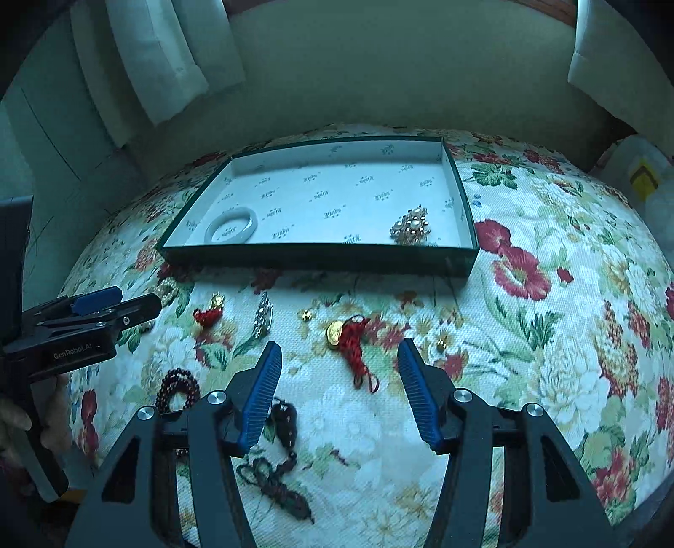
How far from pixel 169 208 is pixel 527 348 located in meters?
0.529

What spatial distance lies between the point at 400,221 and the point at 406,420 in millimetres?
172

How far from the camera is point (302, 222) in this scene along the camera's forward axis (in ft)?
0.884

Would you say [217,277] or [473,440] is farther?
[217,277]

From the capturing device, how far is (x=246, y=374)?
0.088 meters

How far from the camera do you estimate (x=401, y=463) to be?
126 millimetres

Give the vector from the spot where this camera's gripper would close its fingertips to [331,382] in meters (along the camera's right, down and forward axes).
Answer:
(-0.007, 0.032, 0.037)

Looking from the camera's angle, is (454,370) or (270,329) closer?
(454,370)

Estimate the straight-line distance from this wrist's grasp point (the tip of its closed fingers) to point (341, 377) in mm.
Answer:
48

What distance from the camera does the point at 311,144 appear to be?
0.333m

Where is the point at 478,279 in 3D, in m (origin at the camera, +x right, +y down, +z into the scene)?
(0.116, -0.002, 0.195)

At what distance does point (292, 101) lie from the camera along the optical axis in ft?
1.544

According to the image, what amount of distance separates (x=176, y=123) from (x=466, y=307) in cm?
78.9

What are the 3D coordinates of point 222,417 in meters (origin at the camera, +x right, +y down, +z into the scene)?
(-0.036, 0.042, 0.065)

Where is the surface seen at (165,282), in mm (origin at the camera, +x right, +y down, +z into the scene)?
(-195, 0, 240)

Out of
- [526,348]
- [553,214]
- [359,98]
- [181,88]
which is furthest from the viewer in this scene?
[359,98]

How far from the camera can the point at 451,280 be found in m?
0.199

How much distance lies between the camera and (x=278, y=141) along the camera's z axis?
492mm

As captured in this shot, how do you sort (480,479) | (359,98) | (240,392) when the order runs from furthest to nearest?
1. (359,98)
2. (240,392)
3. (480,479)

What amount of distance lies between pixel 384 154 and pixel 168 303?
33.2cm

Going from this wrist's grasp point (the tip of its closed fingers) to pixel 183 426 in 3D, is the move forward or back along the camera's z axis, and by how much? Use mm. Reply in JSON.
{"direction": "back", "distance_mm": 69}

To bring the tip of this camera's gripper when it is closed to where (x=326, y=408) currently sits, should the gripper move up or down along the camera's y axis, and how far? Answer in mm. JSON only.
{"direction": "down", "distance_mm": 47}

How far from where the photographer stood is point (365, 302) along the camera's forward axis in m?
0.201

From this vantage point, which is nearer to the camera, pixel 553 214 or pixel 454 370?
pixel 454 370

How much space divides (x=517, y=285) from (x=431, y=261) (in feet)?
0.278

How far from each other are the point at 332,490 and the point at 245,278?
196 mm

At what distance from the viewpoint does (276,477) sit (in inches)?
4.96
